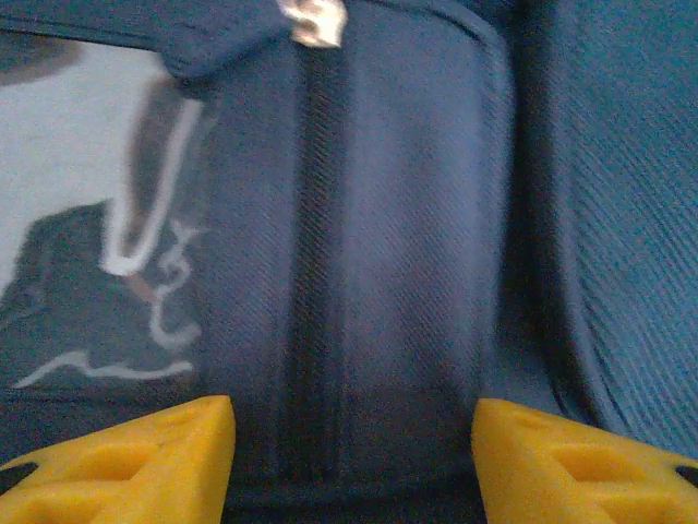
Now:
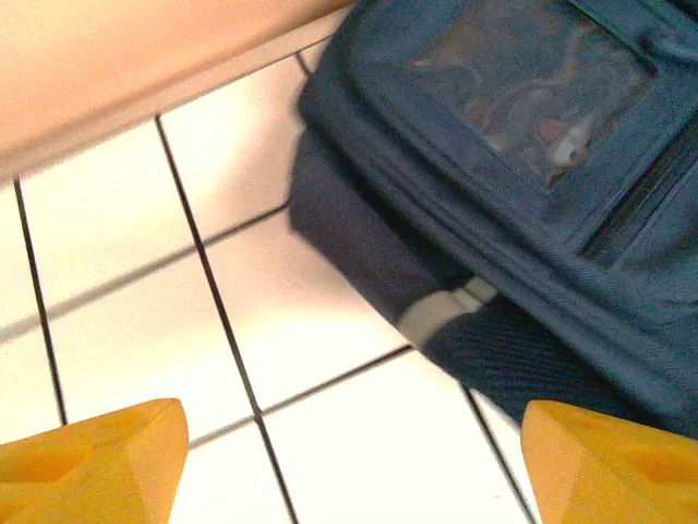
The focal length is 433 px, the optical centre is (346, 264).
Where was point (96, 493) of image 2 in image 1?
on the gripper
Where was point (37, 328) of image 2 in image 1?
out of view
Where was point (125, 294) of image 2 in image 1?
out of view
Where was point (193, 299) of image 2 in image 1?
out of view
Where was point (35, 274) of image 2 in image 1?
out of view
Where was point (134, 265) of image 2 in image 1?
out of view
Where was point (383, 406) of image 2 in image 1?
out of view
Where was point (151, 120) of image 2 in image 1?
out of view
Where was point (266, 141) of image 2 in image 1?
out of view
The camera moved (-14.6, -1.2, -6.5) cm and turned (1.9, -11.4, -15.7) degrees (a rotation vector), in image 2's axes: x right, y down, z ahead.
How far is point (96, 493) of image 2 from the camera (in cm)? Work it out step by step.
Same point in image 1: it moves with the camera, so can't triangulate
Depth by eye ≈ 6.2 cm
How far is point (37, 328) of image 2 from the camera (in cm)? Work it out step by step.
Same point in image 1: out of view, so can't triangulate
Depth by eye ≈ 24.6 cm
